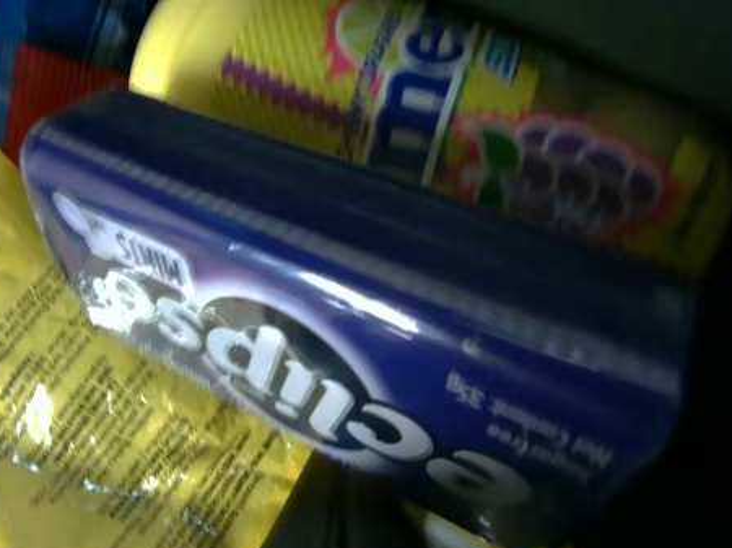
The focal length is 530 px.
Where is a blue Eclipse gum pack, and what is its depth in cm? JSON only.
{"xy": [435, 339], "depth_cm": 5.1}
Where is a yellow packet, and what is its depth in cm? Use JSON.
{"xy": [74, 472], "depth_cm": 9.5}
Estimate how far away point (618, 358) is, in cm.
4.7
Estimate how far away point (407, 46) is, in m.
0.072
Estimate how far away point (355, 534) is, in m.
0.063
